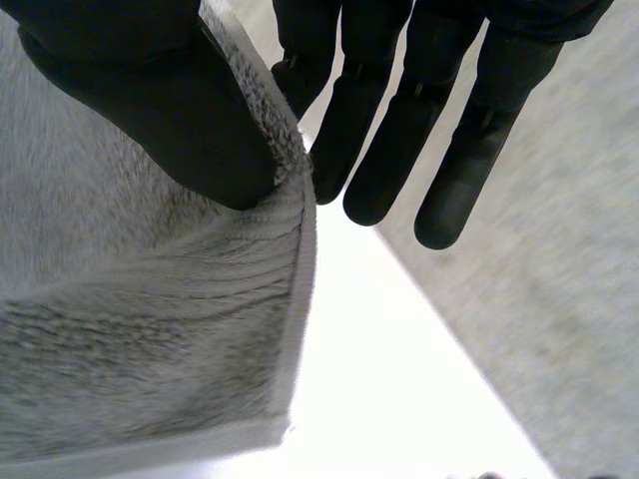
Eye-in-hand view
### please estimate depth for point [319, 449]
345 millimetres.

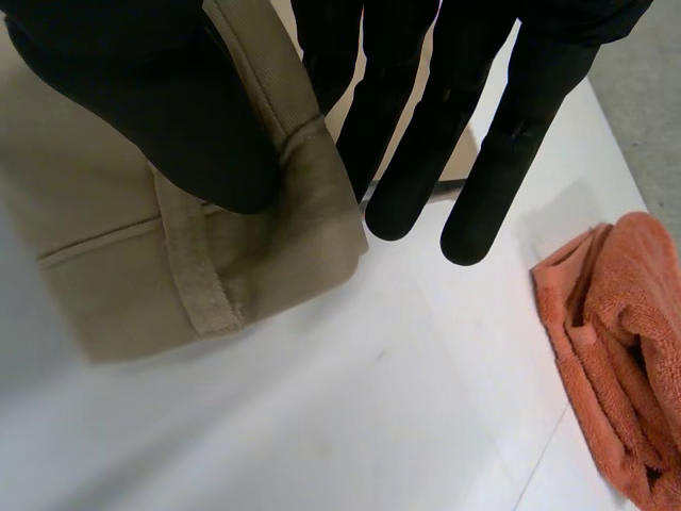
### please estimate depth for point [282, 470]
179 millimetres.

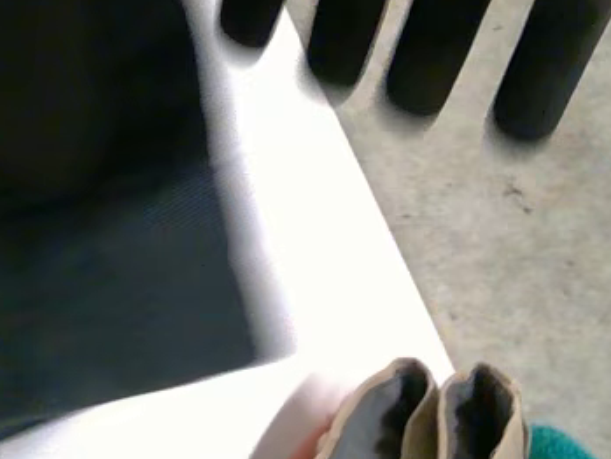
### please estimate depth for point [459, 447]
242 millimetres.

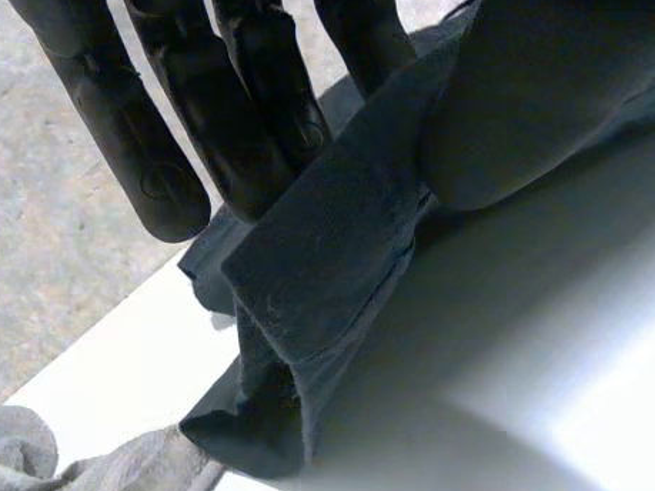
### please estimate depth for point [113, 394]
459 millimetres.

